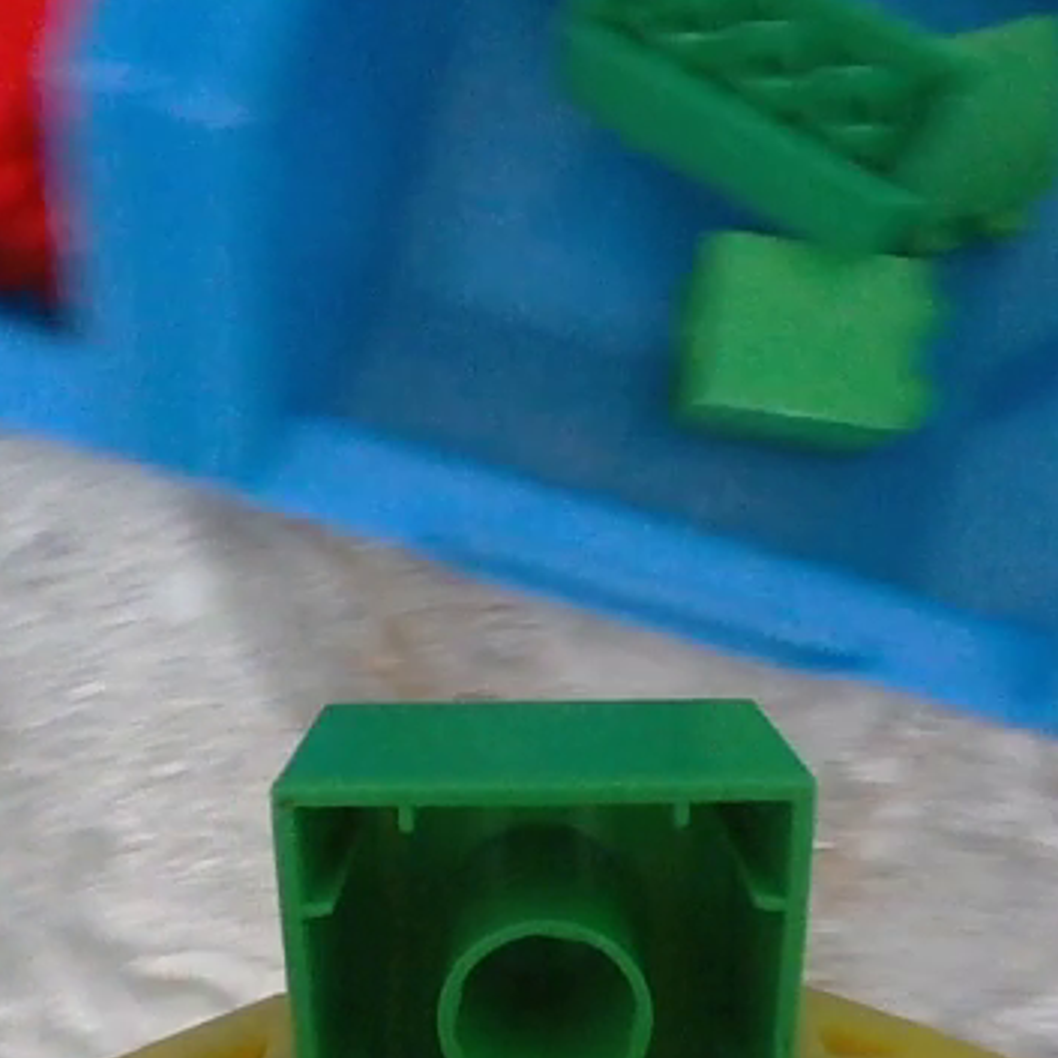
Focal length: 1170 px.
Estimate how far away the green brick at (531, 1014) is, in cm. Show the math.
Real size ≈ 3.0 cm
Endpoints: (295, 1014), (792, 1014)
Size in pixels = 792 - 295 = 497 px
Depth = focal length × real size / size in pixels = 1170 × 3.0 / 497 = 7.1 cm
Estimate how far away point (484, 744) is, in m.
0.076
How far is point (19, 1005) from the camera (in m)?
0.231
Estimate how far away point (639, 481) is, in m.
0.239
